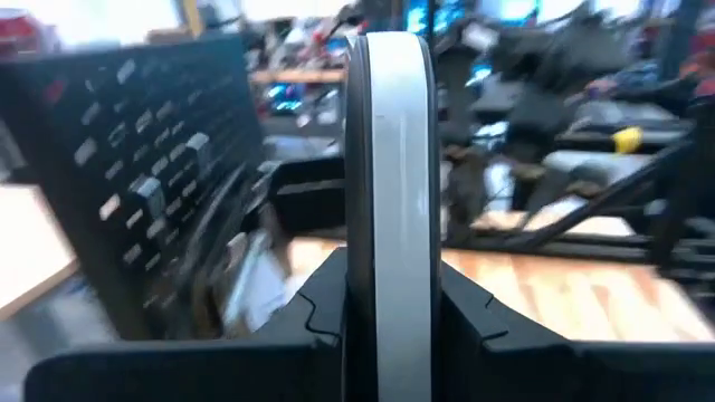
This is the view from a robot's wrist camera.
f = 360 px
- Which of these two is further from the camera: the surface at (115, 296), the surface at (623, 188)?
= surface at (623, 188)
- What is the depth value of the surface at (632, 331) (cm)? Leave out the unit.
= 54.2
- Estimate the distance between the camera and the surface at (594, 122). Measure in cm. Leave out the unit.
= 111.0
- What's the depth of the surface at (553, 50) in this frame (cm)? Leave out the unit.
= 38.1
